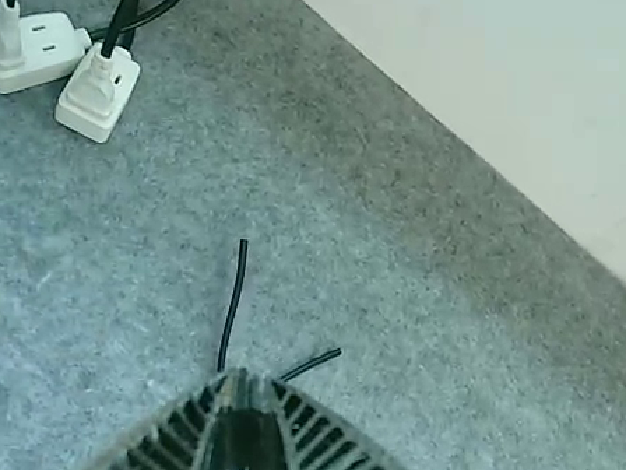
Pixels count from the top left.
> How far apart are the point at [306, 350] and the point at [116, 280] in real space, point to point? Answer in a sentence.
They're about 0.115 metres apart.
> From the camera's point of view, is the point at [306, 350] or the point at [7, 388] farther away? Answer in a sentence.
That's the point at [306, 350].
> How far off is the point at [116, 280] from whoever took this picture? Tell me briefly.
Roughly 0.338 metres.
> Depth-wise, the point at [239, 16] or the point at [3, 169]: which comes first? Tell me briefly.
Should be the point at [3, 169].
